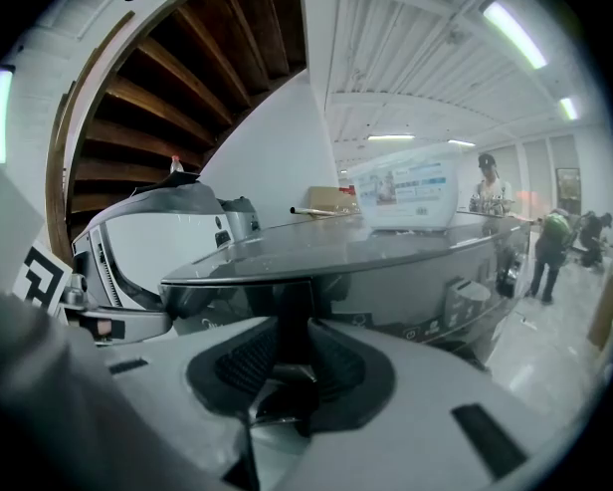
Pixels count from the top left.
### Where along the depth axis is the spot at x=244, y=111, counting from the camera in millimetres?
1157 mm

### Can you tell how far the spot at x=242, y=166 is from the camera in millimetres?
1358 mm

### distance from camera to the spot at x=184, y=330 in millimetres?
131 mm

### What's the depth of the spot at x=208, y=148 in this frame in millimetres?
1213 mm

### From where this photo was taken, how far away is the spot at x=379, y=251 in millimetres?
140 mm

